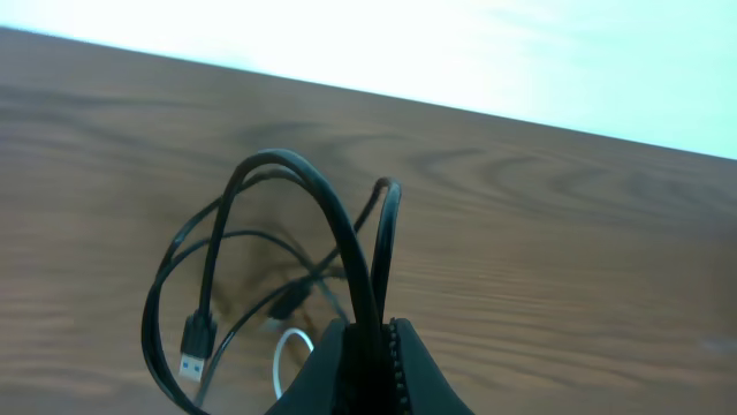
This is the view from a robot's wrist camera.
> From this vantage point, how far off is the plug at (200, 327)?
31.1 centimetres
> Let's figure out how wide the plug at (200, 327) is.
2.6 centimetres
